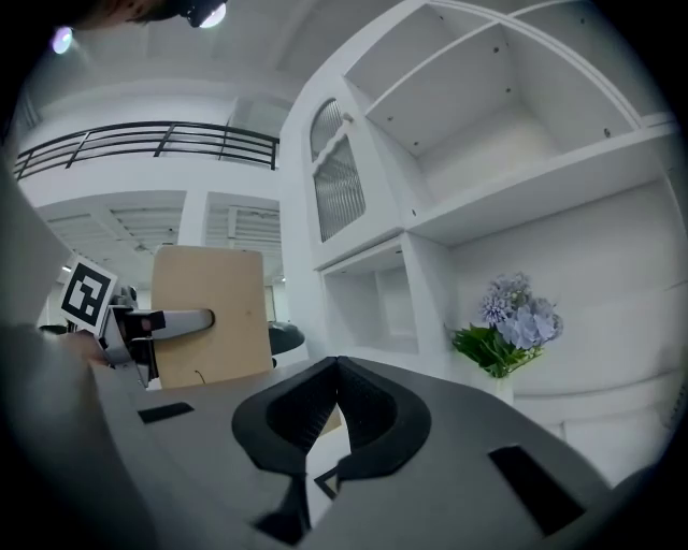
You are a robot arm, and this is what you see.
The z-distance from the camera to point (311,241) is 18.8 inches.
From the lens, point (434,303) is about 10.5 inches away.
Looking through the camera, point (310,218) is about 19.1 inches away.
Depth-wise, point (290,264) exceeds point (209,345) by 46.5 inches.
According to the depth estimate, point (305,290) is 43.4 inches from the camera.
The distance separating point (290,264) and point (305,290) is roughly 14.4 inches.
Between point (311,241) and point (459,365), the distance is 20.4 inches.
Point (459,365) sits 12.1 inches from the camera.
